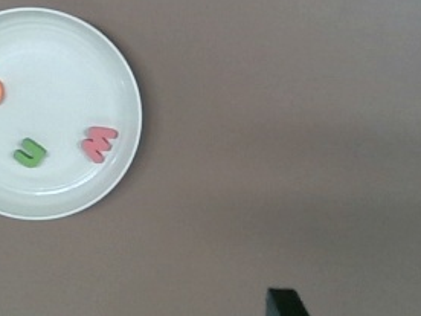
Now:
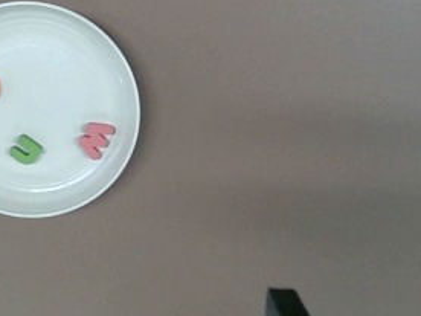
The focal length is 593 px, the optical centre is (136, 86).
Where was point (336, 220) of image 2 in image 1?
[334, 223]
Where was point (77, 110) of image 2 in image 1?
[80, 115]
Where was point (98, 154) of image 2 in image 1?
[100, 158]
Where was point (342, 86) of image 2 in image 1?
[340, 91]
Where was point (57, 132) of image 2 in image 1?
[60, 135]
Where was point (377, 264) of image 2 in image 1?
[375, 267]
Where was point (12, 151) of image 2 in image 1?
[17, 155]
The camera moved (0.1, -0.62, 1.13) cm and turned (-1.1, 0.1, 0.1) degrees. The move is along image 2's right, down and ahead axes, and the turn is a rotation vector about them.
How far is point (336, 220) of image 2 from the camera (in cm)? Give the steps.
Match in image 1: (334, 223)
Lens distortion: small
Without the rotation = (334, 223) rotated by (1.1, -0.1, -0.1) degrees = (332, 211)
Disparity in y = 211 - 220 = -9 px, too small to triangulate
Depth ≈ 57.2 cm
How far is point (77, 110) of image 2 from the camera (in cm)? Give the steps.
Match in image 1: (80, 115)
Lens distortion: small
Without the rotation = (80, 115) rotated by (1.1, -0.1, -0.1) degrees = (79, 104)
Disparity in y = 104 - 110 = -6 px, too small to triangulate
Depth ≈ 54.6 cm
